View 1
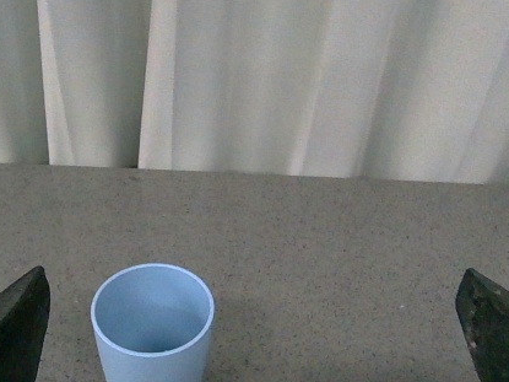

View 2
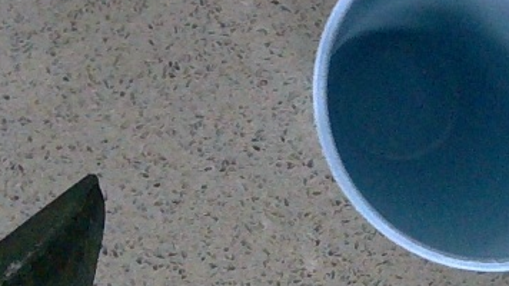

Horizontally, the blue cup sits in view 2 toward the right.
